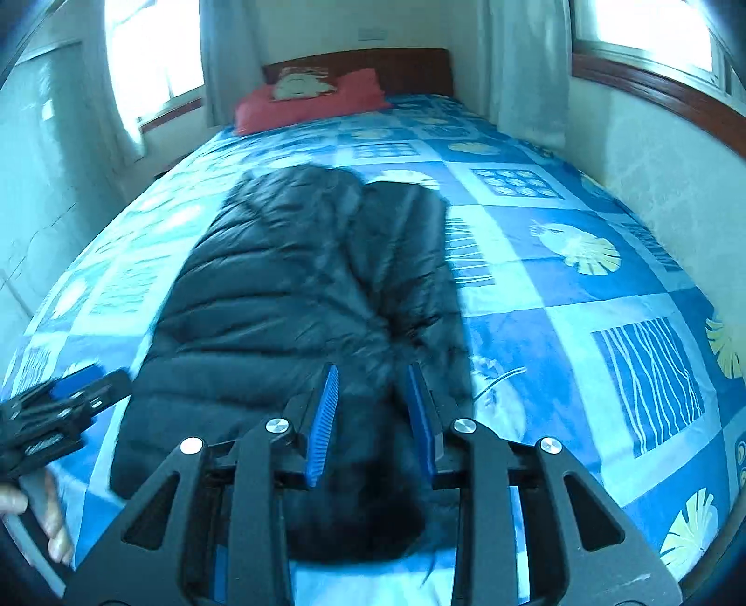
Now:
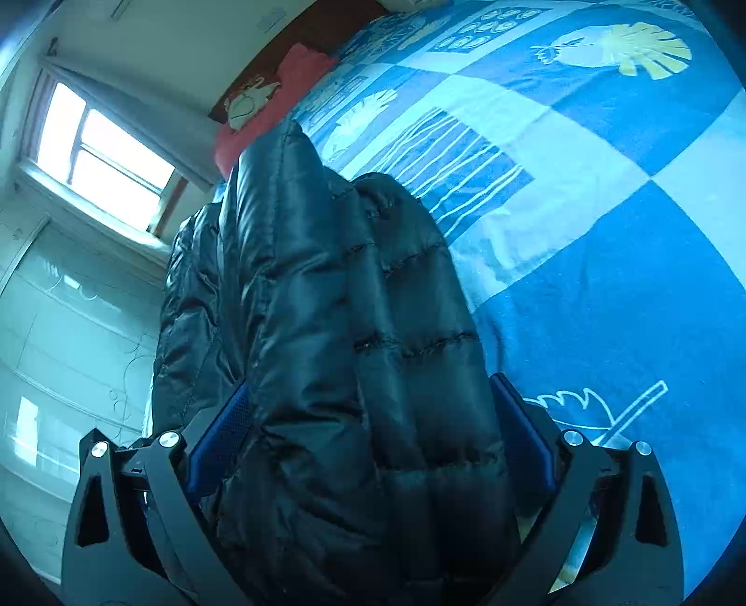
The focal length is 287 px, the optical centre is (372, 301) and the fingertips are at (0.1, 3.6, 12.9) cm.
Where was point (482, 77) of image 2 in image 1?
[495, 220]
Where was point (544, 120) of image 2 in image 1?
[513, 263]
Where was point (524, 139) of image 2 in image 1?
[500, 266]
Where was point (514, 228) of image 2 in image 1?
[479, 298]
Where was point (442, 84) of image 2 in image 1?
[471, 207]
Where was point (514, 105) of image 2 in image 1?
[504, 248]
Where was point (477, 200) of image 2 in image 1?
[467, 279]
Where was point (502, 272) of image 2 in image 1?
[469, 311]
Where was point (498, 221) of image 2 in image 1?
[473, 292]
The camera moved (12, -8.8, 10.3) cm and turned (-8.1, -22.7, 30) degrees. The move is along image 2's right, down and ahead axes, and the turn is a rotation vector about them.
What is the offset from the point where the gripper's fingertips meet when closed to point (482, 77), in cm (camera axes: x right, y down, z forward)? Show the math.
Same point in image 1: (495, 220)
Lens distortion: too large to triangulate
Depth: about 17.4 cm
Right of the camera: about 9.3 cm
Down from the camera: about -18.9 cm
From the fingertips = (right, down, depth) - fingertips = (9.3, -18.9, 17.4) - (0.1, 3.6, 12.9) = (9.2, -22.5, 4.5) cm
Would closing now pinch that exact spot? no
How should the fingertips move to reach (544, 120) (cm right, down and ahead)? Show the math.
Same point in image 1: (513, 263)
Lens distortion: too large to triangulate
Depth: about 11.7 cm
Right of the camera: about 9.8 cm
Down from the camera: about -10.3 cm
From the fingertips = (right, down, depth) - fingertips = (9.8, -10.3, 11.7) - (0.1, 3.6, 12.9) = (9.7, -13.9, -1.2) cm
Would closing now pinch that exact spot? no
